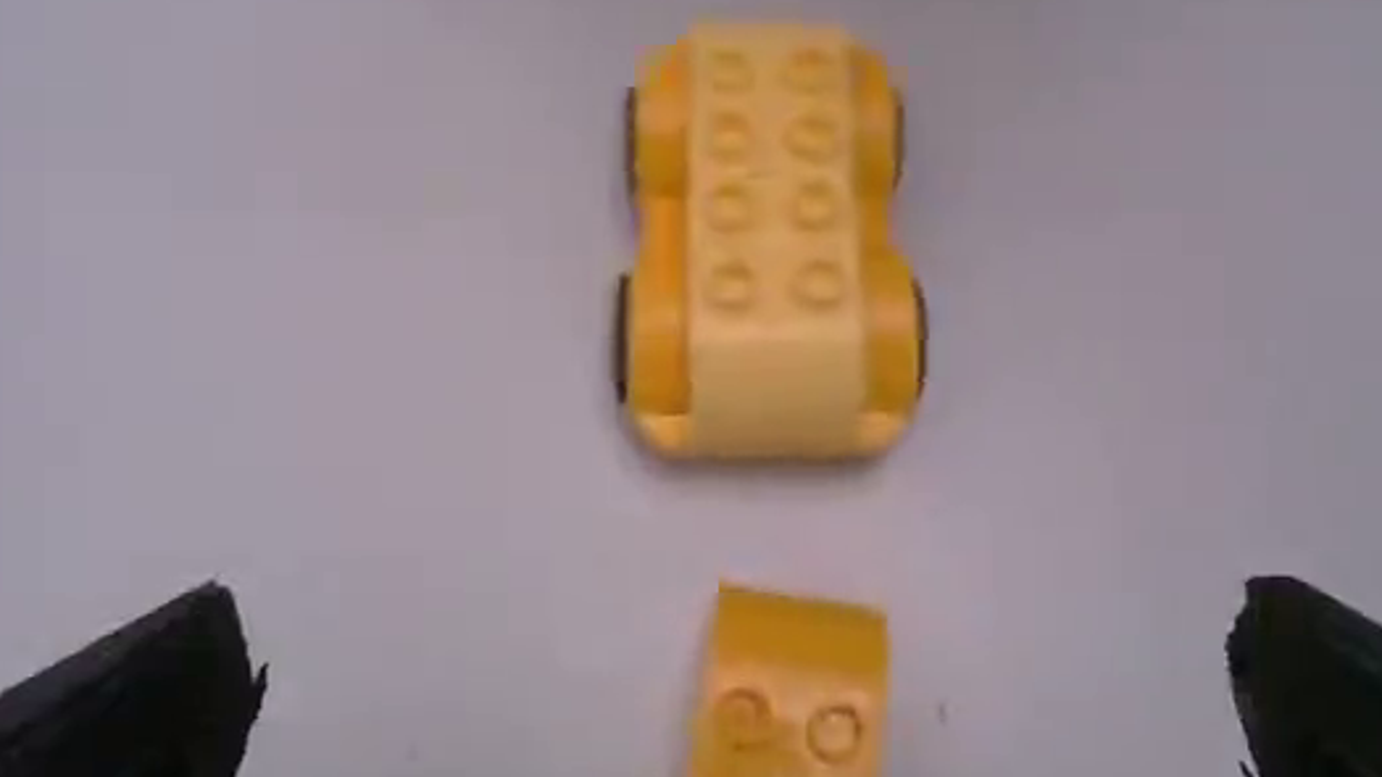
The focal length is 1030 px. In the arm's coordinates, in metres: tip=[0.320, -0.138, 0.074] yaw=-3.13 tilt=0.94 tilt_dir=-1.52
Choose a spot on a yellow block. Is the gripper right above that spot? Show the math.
Yellow block: pixel (785, 757)
Where the gripper would land: (770, 714)
Gap right in the image ≈ 0.002 m
Gap up in the image ≈ -0.006 m
Image right, in the arm's axes = (cos(yaw), sin(yaw)) = (cos(-3.13), sin(-3.13)) = (-1.000, -0.012)
Image up, in the arm's axes = (-sin(yaw), cos(yaw)) = (0.012, -1.000)
Move = gap right × image right + gap up × image up = 0.002 × (-1.000, -0.012) + (-0.006) × (0.012, -1.000) = (-0.002, 0.006) m
Target = tip + move = (0.320, -0.138) + (-0.002, 0.006) = (0.318, -0.132) m
Length of the move = √((-0.002)² + 0.006²) = 0.006 m
Lined up (within 0.02 m)? 0.006 < 0.02, so yes
